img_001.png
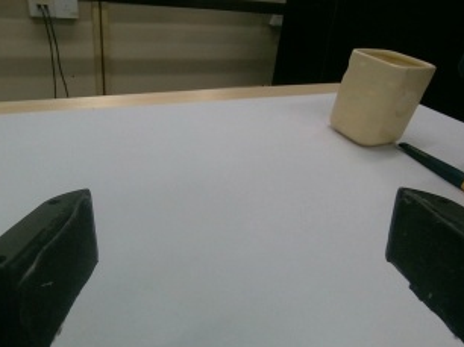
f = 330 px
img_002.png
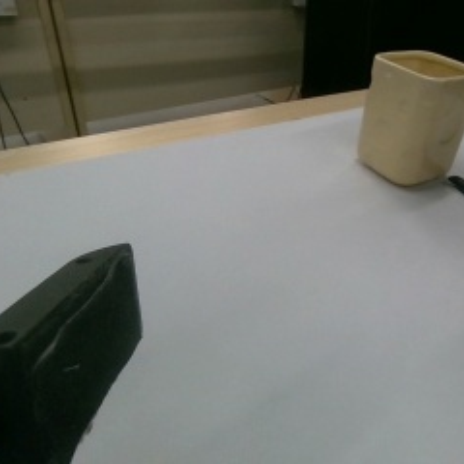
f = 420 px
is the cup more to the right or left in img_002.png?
Right
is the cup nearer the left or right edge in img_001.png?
Right
